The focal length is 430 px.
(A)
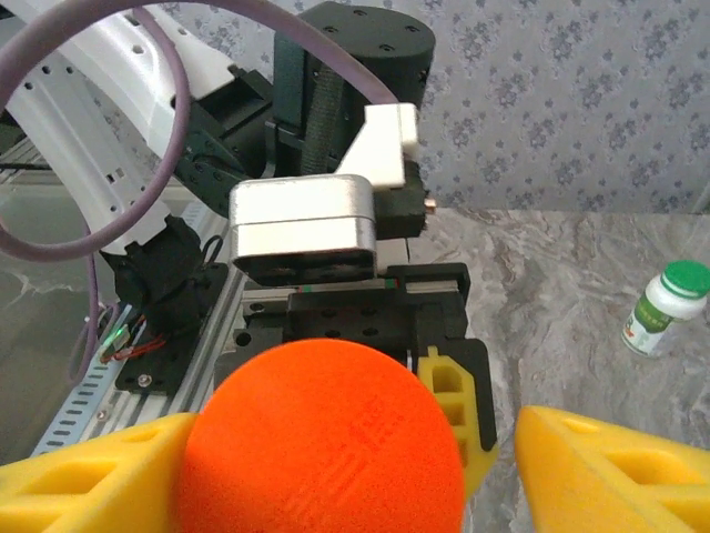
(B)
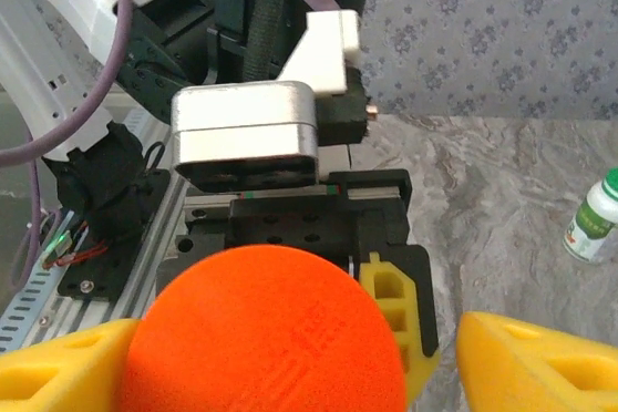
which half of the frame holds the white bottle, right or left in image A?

right

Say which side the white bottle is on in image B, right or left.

right

